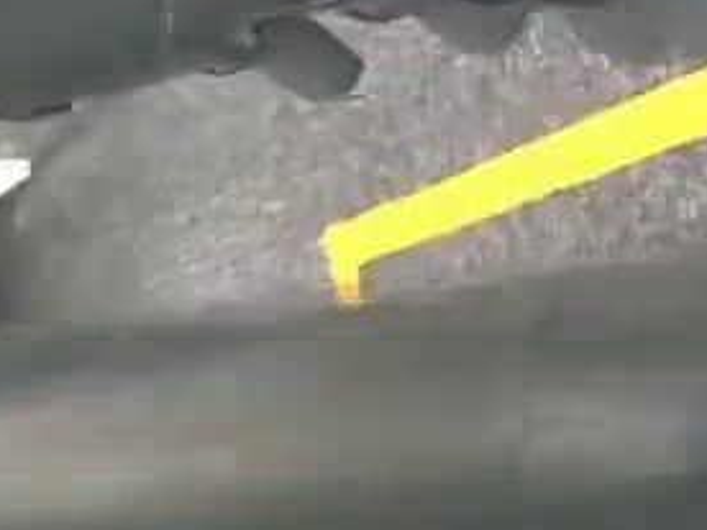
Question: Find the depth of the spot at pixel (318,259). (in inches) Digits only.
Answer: 39.7

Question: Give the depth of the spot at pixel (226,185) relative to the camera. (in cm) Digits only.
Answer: 112.8

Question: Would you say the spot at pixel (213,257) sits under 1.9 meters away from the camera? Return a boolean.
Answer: True

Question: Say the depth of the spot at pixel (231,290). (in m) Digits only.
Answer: 1.142

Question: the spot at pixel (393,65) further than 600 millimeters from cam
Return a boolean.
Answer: True

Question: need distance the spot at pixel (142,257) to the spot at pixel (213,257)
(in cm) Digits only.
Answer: 16.0

